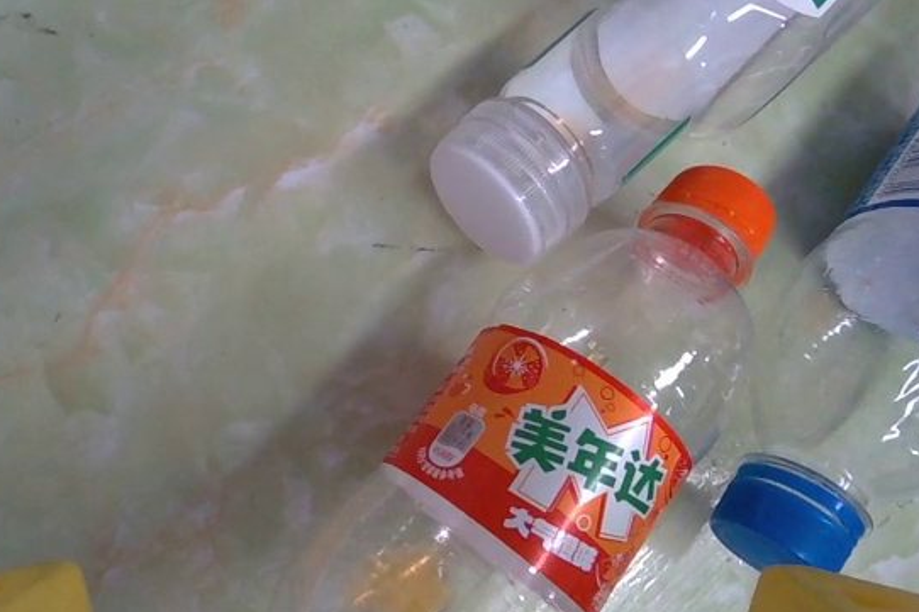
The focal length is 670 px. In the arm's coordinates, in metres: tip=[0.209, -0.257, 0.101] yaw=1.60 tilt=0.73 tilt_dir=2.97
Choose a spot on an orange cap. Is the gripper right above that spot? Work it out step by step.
Orange cap: at (719, 209)
Where the gripper would land: (384, 537)
Gap right in the picture: about 0.083 m
Gap up in the picture: about 0.079 m
Picture right, in the arm's axes = (cos(yaw), sin(yaw)) = (cos(1.60), sin(1.60)) = (-0.029, 1.000)
Picture up, in the arm's axes = (-sin(yaw), cos(yaw)) = (-1.000, -0.029)
Move = gap right * picture right + gap up * picture up = 0.083 * (-0.029, 1.000) + 0.079 * (-1.000, -0.029) = (-0.081, 0.081) m
Goal = tip + move = (0.209, -0.257) + (-0.081, 0.081) = (0.128, -0.176) m
Length of the move = sqrt((-0.081)^2 + 0.081^2) = 0.115 m
Lined up (within 0.02 m)? 0.115 >= 0.02, so no
